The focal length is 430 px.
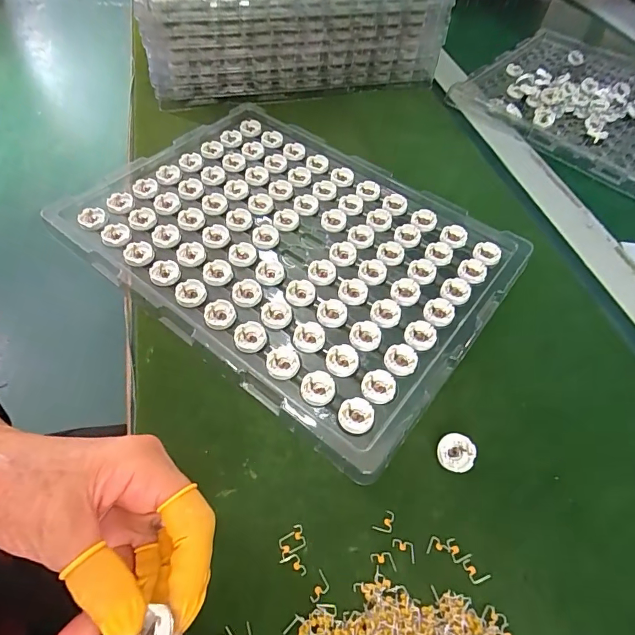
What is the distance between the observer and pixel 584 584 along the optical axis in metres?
0.24

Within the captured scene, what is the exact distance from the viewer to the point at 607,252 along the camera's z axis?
39.9 cm

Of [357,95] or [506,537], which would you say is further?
[357,95]

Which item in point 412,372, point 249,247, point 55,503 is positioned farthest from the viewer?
point 249,247

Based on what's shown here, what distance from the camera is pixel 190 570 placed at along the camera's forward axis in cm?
18.6

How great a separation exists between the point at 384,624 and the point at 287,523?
7.1cm

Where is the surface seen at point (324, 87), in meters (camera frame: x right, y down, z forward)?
(0.009, -0.280, 0.520)

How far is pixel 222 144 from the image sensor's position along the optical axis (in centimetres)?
44.3

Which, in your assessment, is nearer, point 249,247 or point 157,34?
point 249,247

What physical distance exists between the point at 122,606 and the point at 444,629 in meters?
0.15

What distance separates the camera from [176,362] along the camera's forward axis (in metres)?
0.31

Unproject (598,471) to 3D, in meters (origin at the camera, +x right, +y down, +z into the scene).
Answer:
(0.182, 0.099, 0.276)

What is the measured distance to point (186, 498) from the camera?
0.20 meters

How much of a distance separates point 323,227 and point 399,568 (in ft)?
0.89

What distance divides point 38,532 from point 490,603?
22.5 centimetres

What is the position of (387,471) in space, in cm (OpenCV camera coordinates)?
(4.4, 9.6, 26.7)

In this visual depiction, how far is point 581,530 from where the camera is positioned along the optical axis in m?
0.26

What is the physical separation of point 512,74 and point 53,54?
2.46m

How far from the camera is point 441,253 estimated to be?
369 millimetres

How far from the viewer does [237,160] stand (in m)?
0.43

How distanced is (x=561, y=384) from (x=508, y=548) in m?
0.12

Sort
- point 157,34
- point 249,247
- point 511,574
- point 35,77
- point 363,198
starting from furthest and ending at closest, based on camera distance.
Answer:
point 35,77 > point 157,34 > point 363,198 > point 249,247 > point 511,574

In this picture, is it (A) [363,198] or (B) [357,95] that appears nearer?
(A) [363,198]
